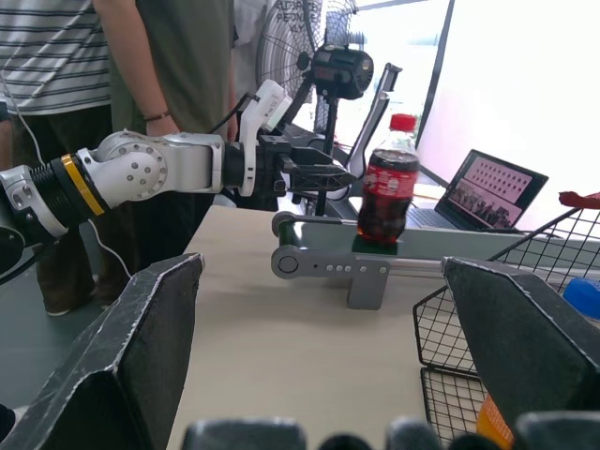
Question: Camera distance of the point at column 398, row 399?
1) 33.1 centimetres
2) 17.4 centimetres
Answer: 1)

